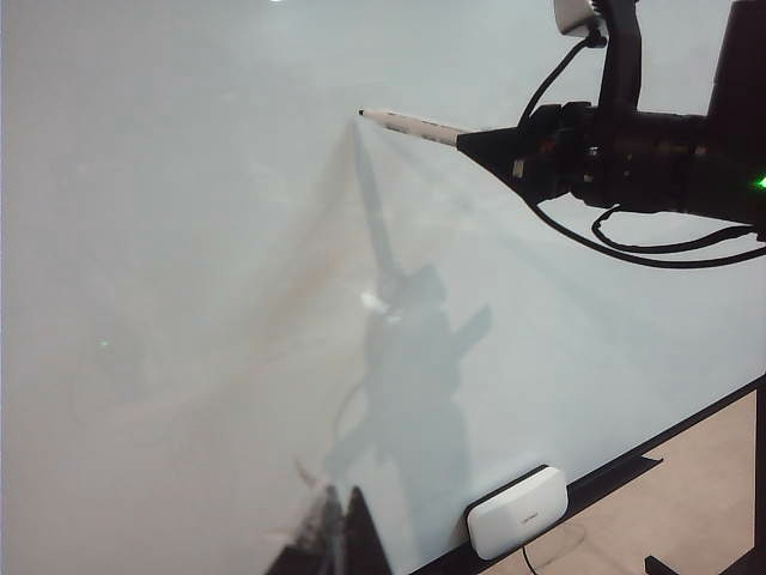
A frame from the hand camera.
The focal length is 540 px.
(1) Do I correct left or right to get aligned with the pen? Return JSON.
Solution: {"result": "right"}
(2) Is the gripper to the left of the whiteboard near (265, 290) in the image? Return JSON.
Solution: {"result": false}
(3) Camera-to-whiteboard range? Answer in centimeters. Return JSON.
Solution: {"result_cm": 46.1}
